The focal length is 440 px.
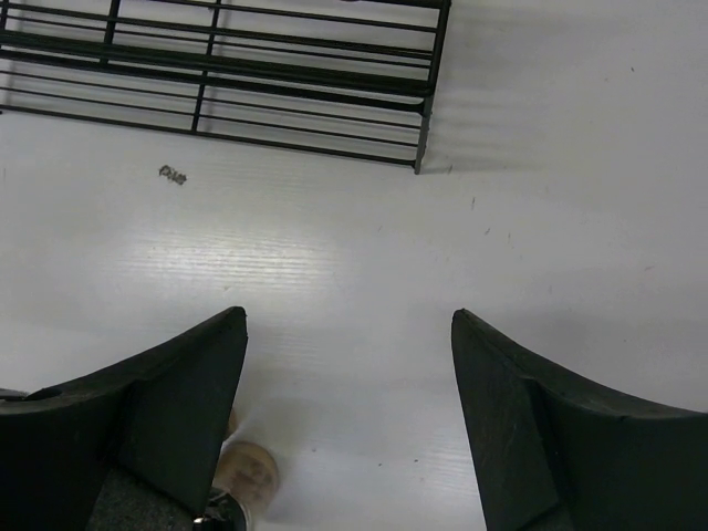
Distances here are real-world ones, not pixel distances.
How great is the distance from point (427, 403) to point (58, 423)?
36.0cm

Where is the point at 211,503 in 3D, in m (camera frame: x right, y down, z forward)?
(-0.106, 0.168, 0.298)

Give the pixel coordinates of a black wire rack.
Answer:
[427, 108]

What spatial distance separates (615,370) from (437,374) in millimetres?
155

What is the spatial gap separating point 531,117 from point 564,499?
38.4cm

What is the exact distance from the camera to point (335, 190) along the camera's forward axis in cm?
40.2

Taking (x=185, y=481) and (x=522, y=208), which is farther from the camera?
(x=522, y=208)

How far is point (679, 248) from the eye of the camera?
0.377 metres

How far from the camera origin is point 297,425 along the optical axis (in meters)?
0.397

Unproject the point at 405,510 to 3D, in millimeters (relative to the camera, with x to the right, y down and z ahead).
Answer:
(37, 223, 387)

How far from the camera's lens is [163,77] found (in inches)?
16.22

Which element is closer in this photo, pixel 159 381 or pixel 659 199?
pixel 159 381

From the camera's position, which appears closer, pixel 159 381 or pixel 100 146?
pixel 159 381

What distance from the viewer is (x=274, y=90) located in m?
0.404

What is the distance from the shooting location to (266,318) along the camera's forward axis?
40.3cm

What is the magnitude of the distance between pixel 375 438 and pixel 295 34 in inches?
15.07

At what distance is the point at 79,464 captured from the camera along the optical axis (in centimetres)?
6.3

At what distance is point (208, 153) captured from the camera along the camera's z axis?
16.26 inches
